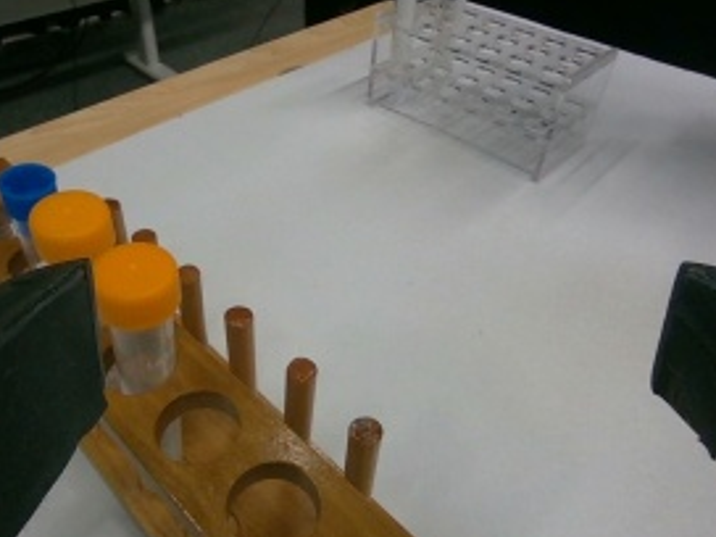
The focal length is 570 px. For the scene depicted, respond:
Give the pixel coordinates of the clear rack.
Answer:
(501, 75)

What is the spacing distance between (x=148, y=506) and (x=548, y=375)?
0.619 ft

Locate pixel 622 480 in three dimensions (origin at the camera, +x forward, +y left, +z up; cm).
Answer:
(24.5, -11.0, -8.8)

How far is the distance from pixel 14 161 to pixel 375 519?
40.4 centimetres

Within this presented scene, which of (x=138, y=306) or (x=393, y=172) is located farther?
(x=393, y=172)

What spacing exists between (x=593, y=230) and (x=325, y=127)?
0.672ft

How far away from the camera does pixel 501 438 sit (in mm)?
254

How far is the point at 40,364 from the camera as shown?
0.070m

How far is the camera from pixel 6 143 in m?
0.428

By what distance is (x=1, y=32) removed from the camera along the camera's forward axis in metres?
1.854

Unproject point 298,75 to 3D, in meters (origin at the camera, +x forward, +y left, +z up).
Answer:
(0.503, 0.053, 0.172)

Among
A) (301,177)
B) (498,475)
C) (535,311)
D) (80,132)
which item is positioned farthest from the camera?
(80,132)

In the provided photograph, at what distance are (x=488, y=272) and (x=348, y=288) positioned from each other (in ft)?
0.268

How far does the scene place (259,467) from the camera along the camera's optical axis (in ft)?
0.478

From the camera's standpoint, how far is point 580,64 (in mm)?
384

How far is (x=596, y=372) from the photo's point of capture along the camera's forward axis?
285 mm

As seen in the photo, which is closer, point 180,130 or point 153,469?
point 153,469

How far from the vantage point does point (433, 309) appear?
0.308 metres
